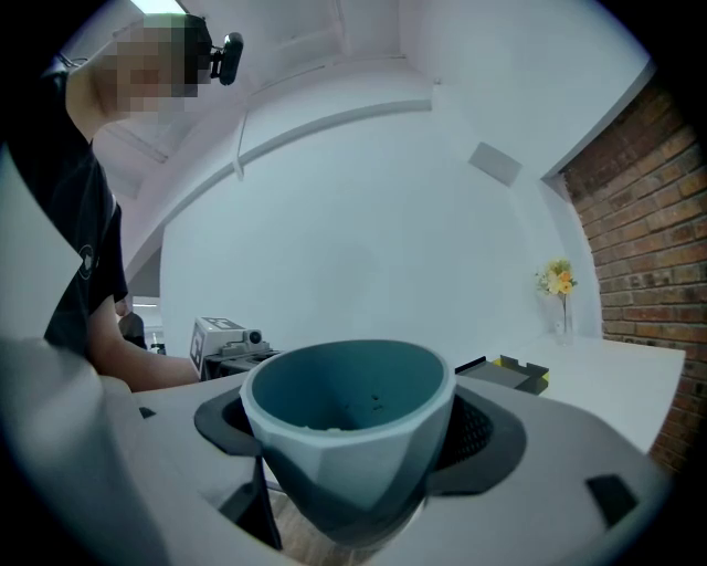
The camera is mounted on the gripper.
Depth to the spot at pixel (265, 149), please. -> Estimated at 74.5 cm.
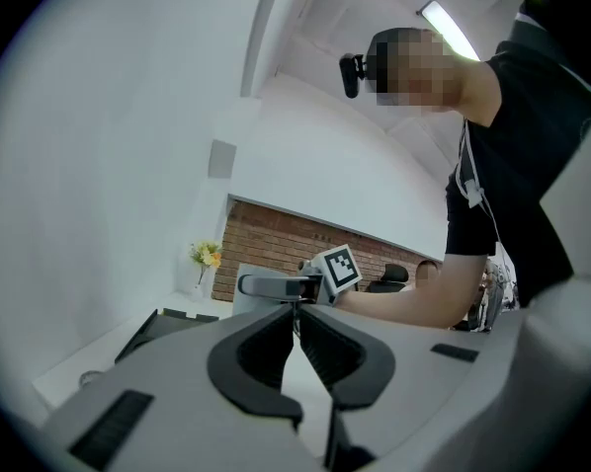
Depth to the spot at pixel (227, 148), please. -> Estimated at 69.6 cm.
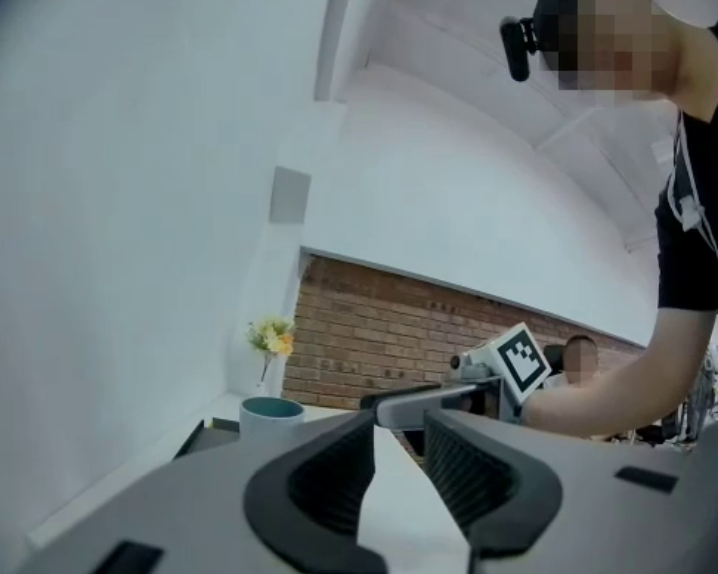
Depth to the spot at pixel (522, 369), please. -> Estimated at 17.3 cm.
